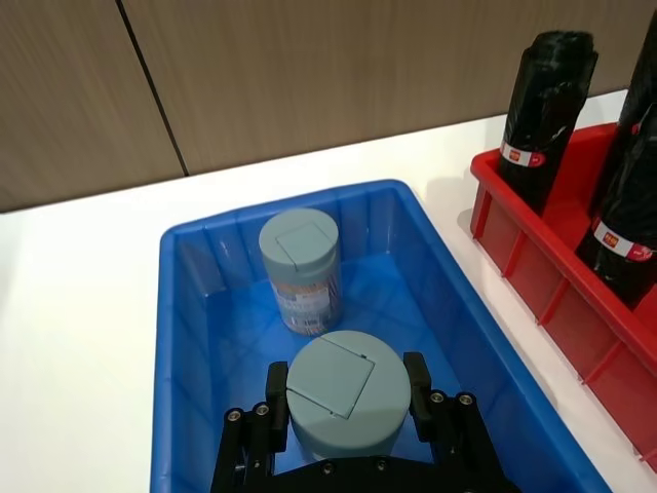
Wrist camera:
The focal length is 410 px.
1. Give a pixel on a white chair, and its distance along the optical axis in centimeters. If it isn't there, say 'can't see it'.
can't see it
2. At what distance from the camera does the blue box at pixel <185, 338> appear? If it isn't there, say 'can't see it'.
around 21.7 centimetres
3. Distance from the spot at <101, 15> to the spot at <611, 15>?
around 50.6 centimetres
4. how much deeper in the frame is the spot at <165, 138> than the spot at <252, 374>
around 14.7 centimetres
